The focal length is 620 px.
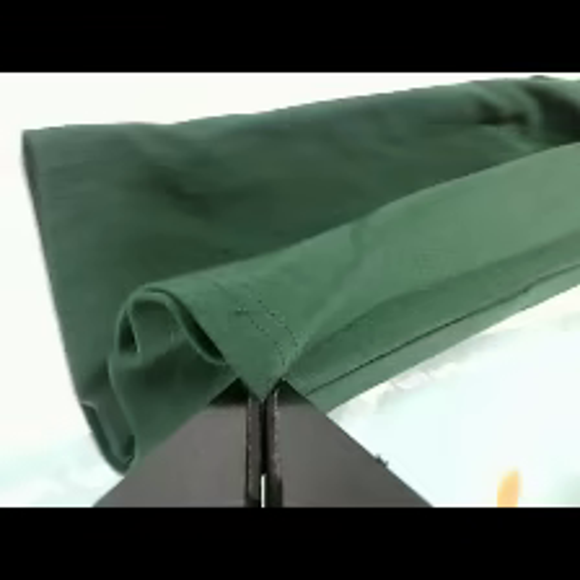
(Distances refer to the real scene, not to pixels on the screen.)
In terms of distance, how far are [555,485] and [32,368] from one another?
0.448 m

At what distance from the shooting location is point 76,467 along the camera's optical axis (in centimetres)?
25.5

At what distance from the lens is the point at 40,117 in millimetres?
237

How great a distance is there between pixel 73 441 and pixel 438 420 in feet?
0.807

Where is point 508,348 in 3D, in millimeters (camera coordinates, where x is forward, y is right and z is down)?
(452, 173, 35)

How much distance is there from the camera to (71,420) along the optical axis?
252 millimetres

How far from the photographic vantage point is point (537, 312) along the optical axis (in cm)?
47.1

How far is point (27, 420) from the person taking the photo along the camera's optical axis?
0.241 m

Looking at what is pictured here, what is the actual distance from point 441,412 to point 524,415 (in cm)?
10.6

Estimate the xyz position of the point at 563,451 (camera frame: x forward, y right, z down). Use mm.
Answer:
(521, 245, 127)

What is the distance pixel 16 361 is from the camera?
0.778ft

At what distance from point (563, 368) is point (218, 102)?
0.373 m

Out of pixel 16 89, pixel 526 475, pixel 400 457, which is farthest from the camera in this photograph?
pixel 526 475

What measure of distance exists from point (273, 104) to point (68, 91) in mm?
101

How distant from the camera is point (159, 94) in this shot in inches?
10.51

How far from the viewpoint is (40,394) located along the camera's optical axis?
0.799ft

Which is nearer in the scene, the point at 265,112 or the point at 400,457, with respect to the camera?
the point at 265,112

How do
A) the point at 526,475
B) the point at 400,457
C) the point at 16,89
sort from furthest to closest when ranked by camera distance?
the point at 526,475 → the point at 400,457 → the point at 16,89

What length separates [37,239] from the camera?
0.239 metres

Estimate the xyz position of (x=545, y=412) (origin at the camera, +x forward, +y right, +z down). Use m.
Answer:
(0.494, 0.218, 0.090)

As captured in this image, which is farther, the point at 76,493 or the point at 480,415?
the point at 480,415

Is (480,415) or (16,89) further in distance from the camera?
(480,415)

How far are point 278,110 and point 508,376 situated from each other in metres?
0.280
